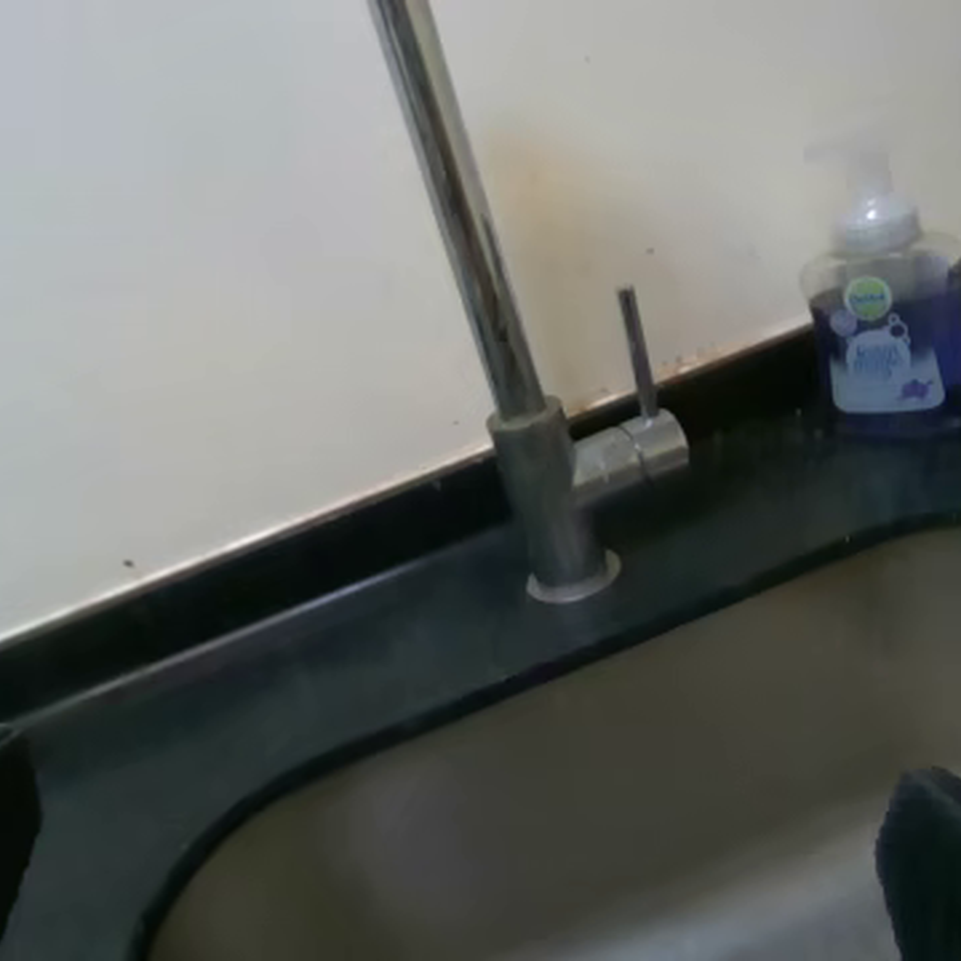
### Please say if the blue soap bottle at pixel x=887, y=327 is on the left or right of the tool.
right

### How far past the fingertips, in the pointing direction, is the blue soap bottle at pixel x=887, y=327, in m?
0.38

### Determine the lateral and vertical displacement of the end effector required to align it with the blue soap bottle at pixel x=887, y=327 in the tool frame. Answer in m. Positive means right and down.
(0.22, 0.07)

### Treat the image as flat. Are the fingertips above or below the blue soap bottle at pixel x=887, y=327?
below

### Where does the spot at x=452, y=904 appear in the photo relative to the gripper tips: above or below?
below

